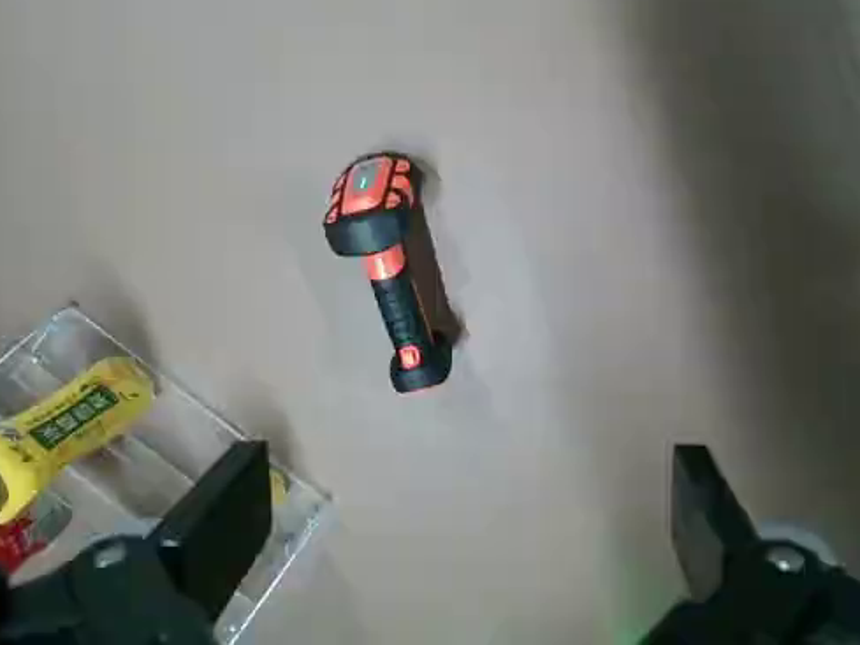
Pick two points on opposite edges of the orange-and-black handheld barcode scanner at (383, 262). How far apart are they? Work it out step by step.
True size ~ 20.0 cm
Edges: (365, 156), (405, 390)
Size in pixels = sqrt((405 - 365)**2 + (390 - 156)**2) = 237 px
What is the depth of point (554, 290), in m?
0.62
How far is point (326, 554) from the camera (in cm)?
68.1
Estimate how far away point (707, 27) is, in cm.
56.5
